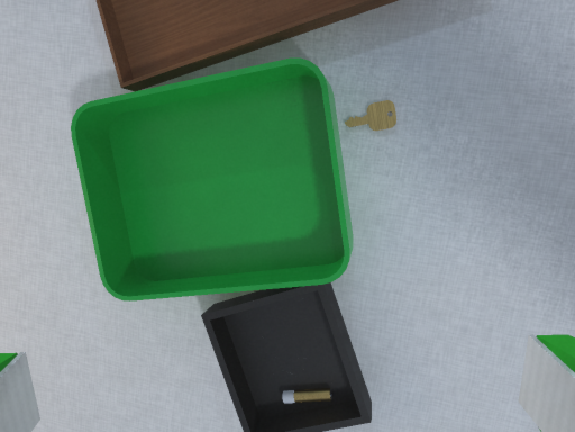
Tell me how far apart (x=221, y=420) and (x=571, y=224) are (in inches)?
13.84

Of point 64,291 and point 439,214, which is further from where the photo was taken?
point 64,291

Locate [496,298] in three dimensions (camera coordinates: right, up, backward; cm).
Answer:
(16.9, -6.7, -33.6)

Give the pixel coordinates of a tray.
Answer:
(216,183)

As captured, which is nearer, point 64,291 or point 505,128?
point 505,128

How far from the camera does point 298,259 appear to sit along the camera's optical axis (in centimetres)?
36.3

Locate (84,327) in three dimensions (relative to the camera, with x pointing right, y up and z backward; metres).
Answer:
(-0.207, -0.114, -0.424)

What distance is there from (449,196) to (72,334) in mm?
390

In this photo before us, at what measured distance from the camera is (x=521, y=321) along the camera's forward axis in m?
0.33

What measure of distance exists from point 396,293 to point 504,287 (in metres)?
0.08

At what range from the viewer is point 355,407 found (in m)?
0.36

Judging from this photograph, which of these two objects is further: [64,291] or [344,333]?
[64,291]

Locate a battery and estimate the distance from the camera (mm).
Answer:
[307,395], 369 mm

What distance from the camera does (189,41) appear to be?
357 millimetres

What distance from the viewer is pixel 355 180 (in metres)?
0.35

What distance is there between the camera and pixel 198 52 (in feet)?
1.17

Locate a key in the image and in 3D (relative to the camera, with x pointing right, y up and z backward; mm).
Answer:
[376, 116], at (72, 80, -333)

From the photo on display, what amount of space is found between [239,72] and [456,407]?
32.7 cm

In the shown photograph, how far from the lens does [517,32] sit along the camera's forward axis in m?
0.31

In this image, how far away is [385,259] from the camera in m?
0.35
